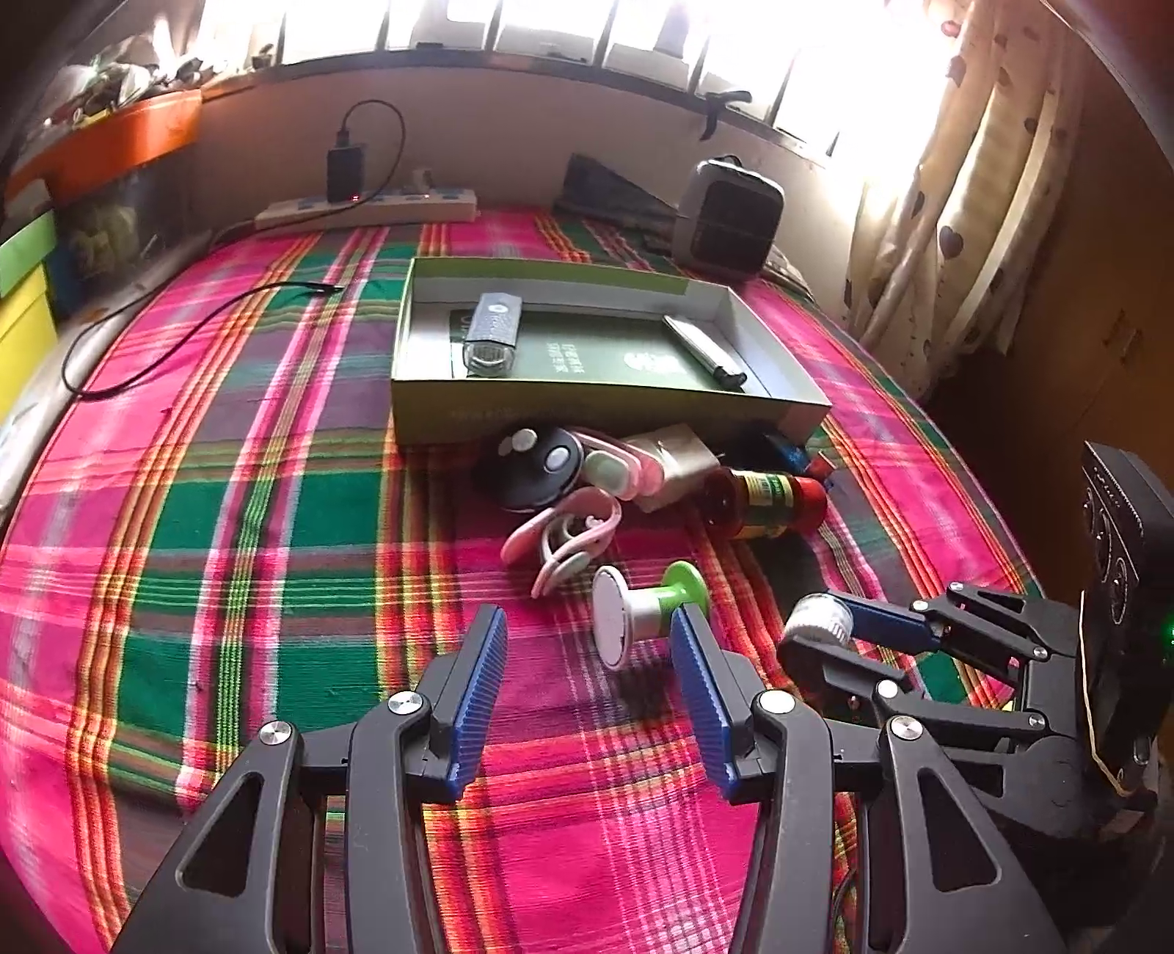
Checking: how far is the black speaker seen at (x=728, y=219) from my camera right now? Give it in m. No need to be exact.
Maybe 0.40m.
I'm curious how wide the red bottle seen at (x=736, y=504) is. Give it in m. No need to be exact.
0.03m
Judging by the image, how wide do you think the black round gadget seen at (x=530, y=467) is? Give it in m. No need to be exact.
0.04m
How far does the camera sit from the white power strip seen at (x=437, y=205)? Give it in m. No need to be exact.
It's about 0.39m away.
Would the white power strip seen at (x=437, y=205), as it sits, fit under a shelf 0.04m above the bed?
yes
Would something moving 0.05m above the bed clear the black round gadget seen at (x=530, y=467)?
yes
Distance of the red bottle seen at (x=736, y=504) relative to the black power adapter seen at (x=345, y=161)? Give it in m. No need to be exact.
I'd say 0.50m.
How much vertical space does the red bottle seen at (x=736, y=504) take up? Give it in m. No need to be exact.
Its top is 0.03m up.
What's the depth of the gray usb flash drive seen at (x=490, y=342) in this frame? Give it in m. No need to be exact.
About 0.21m.
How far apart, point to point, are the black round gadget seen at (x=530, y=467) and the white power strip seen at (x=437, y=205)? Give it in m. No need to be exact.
Close to 0.40m.
